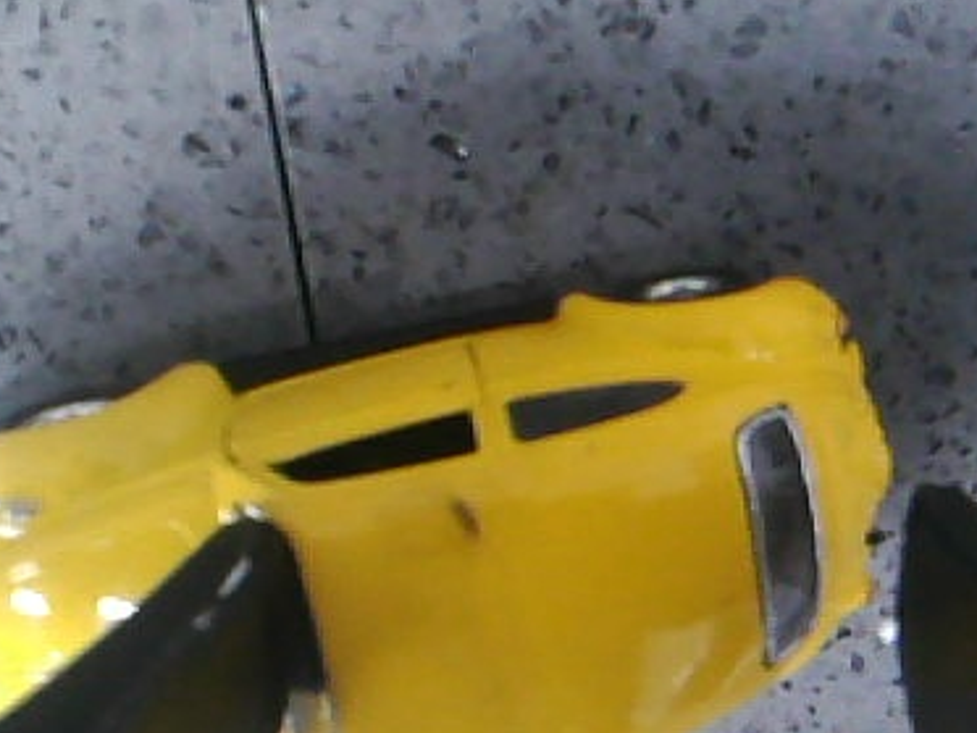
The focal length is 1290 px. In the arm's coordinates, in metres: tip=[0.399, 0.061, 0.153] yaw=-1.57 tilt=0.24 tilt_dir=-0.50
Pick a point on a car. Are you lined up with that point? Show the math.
Car: pixel (573, 526)
Spot straight below the gripper: (613, 603)
Error right in the image ≈ -0.003 m
Error up in the image ≈ 0.008 m
Image right, in the arm's axes = (cos(yaw), sin(yaw)) = (cos(-1.57), sin(-1.57)) = (0.001, -1.000)
Image up, in the arm's axes = (-sin(yaw), cos(yaw)) = (1.000, 0.001)
Move = error right · image right + error up · image up = -0.003 · (0.001, -1.000) + 0.008 · (1.000, 0.001) = (0.008, 0.003) m
Goal = tip + move = (0.399, 0.061) + (0.008, 0.003) = (0.407, 0.064) m
Distance to move = √(0.008² + 0.003²) = 0.009 m
Lined up (within 0.02 m)? 0.009 < 0.02, so yes
